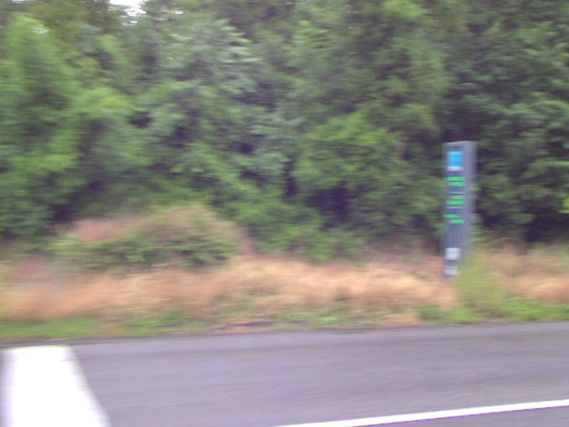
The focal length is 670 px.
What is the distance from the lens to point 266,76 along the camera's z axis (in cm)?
1731

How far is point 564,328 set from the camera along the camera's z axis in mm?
9330

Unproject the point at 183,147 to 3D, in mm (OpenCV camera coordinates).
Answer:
(-2146, -1337, 14109)

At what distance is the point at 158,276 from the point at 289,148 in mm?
8176

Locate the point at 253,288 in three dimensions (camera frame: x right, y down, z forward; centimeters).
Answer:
(-40, 89, 835)

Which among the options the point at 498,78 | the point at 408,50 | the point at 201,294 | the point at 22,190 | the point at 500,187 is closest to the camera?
the point at 201,294

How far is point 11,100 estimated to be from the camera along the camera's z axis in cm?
1233

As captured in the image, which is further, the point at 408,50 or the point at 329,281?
the point at 408,50

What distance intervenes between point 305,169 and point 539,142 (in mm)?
6891

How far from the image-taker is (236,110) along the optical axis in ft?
50.7

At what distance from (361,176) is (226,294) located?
24.4 ft

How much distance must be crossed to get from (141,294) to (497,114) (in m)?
12.1

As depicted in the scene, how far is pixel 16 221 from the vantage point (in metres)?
13.0

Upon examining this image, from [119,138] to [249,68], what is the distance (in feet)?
14.7

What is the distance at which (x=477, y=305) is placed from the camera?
9.08 meters

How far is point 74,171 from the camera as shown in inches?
489

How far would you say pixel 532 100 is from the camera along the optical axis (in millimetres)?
17041

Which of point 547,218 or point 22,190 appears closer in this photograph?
point 22,190

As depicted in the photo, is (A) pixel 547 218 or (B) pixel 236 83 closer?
(B) pixel 236 83

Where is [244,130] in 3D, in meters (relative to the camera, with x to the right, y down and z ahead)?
(-1.00, -1.92, 16.13)

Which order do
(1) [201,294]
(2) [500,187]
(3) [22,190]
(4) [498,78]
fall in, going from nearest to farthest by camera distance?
1. (1) [201,294]
2. (3) [22,190]
3. (2) [500,187]
4. (4) [498,78]

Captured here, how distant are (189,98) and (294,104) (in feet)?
9.43

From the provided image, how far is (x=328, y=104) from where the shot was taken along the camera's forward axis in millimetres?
17685
